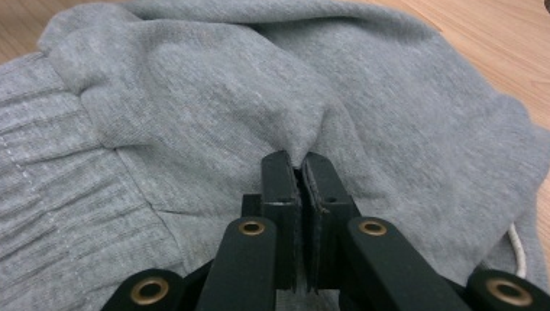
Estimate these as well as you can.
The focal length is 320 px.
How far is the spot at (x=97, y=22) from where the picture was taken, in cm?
I'd estimate 14.1 cm.
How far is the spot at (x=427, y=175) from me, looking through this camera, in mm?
Roughly 120 mm.
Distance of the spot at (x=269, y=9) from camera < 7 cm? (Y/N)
N.
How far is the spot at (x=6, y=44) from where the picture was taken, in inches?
6.8 in from the camera.
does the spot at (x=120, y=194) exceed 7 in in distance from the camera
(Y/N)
N.
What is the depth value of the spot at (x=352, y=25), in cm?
About 16.4 cm from the camera.
